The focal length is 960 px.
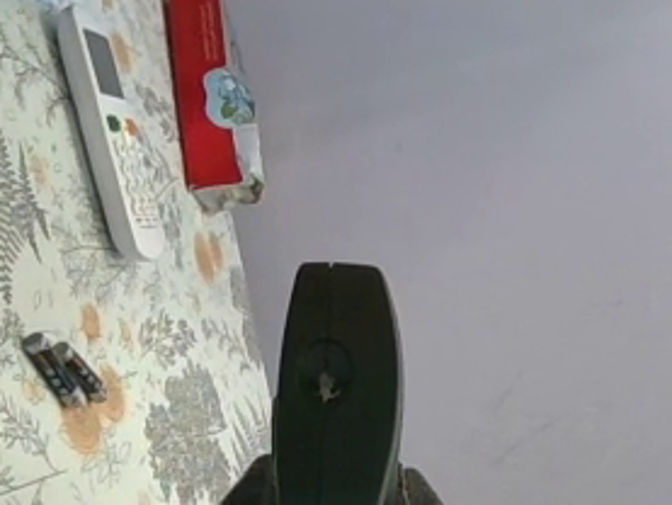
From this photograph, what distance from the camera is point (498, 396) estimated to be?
0.832 m

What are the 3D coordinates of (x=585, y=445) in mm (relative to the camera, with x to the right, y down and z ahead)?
(217, 167, 810)

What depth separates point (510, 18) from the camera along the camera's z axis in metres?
0.875

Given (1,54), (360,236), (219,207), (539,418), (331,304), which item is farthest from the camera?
(360,236)

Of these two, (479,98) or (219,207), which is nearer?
(219,207)

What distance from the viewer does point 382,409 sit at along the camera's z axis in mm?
98

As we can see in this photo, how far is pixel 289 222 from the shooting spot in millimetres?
892

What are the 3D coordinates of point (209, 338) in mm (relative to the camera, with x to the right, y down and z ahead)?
(-91, 63, 691)

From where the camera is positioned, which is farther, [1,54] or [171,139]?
[171,139]

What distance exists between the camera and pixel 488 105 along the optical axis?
2.850 ft

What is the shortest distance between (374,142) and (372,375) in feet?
2.609

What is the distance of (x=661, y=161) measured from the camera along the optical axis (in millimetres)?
829

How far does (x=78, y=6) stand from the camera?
54.6cm

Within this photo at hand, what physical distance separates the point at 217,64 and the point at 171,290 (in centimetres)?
21.8

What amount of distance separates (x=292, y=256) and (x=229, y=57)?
195 millimetres

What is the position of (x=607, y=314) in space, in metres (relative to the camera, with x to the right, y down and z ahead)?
(0.236, 0.054, 0.821)

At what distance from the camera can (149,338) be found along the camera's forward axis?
22.52 inches

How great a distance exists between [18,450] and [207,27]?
1.515 feet

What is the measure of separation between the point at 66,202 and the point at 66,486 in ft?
0.514

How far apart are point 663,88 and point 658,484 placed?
13.41 inches

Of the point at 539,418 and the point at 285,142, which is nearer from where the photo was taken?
the point at 539,418

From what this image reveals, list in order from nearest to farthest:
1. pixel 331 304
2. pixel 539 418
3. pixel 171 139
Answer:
1. pixel 331 304
2. pixel 171 139
3. pixel 539 418

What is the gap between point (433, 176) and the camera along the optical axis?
34.29 inches
